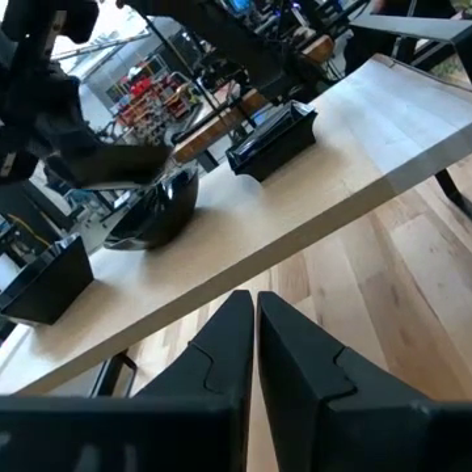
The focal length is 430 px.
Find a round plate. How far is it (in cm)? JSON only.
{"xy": [154, 216], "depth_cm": 30.9}
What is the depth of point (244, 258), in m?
0.220
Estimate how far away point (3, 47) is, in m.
0.318
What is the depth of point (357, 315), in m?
0.363
